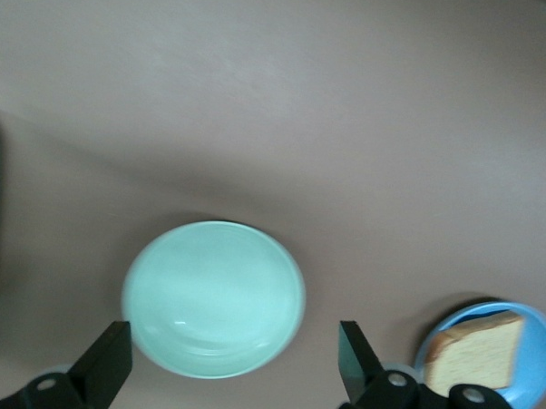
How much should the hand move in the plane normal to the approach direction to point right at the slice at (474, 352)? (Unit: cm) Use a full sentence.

The alignment correction needed for the slice at (474, 352) in the gripper frame is 27.5 centimeters right and 15.3 centimeters down.

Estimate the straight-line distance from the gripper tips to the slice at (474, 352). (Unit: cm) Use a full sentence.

Distance from the claw tips to the slice at (474, 352) is estimated at 40.3 centimeters.

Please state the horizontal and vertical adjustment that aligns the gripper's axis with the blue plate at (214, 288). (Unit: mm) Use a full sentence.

The alignment correction needed for the blue plate at (214, 288) in the gripper frame is 42 millimeters left and 69 millimeters down.

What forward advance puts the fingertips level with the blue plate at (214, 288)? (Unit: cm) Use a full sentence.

Along the gripper's pointing direction, the blue plate at (214, 288) lies ahead of the fingertips by 24.2 centimeters.

